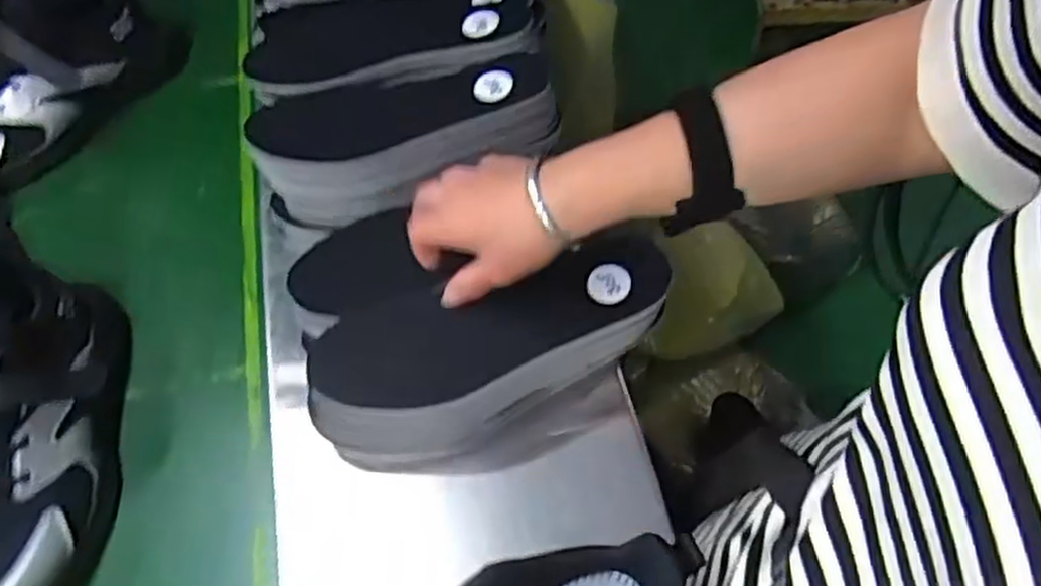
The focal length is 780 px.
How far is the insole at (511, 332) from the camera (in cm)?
48.6
